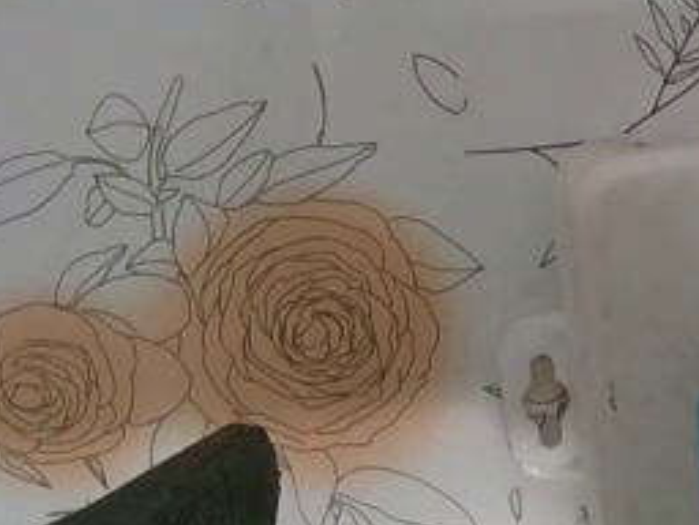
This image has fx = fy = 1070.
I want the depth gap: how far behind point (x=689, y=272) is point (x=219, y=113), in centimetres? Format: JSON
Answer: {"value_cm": 3.1}
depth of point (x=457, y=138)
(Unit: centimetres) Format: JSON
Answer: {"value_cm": 16.5}
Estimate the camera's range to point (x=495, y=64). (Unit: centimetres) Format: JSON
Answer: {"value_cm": 16.3}
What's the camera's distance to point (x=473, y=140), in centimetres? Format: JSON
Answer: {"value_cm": 16.5}
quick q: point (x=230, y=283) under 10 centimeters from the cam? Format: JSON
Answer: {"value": false}
